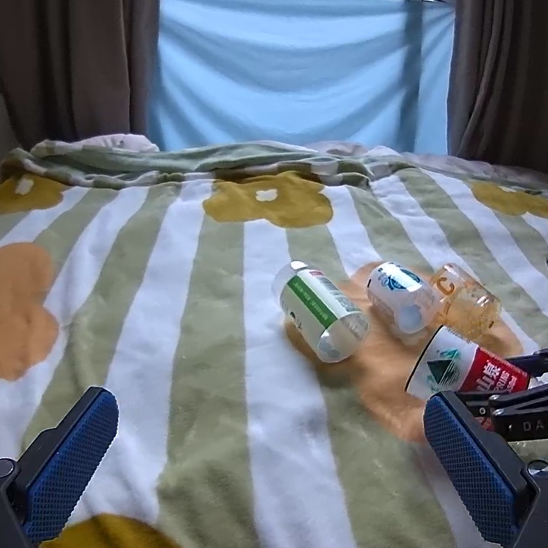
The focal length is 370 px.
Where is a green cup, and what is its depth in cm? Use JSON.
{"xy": [319, 310], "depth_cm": 34.8}
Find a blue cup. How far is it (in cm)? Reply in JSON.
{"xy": [401, 295], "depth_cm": 38.2}
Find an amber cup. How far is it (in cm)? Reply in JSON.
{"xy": [466, 302], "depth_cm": 36.7}
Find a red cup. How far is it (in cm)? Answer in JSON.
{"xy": [468, 369], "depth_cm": 24.0}
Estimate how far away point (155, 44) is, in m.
0.92
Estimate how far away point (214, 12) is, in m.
0.95
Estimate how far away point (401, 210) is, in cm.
67.8
